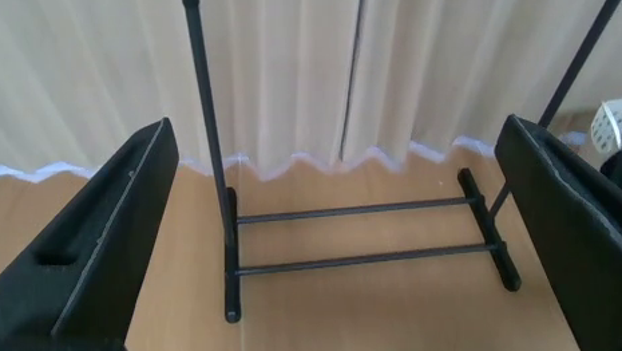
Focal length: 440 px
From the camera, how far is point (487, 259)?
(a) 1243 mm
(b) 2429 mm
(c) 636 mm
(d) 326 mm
(a) 1243 mm
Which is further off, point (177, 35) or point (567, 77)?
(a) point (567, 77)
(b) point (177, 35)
(b) point (177, 35)
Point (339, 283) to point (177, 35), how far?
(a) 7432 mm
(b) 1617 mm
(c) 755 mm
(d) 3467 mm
(c) 755 mm
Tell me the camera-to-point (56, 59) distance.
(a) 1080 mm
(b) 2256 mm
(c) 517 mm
(a) 1080 mm
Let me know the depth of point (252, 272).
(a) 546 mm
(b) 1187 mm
(b) 1187 mm
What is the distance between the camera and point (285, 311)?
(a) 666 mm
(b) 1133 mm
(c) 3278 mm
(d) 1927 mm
(b) 1133 mm
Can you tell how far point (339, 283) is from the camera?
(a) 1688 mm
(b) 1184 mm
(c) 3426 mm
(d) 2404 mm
(b) 1184 mm
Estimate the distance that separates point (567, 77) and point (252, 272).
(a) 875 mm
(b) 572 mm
(a) 875 mm
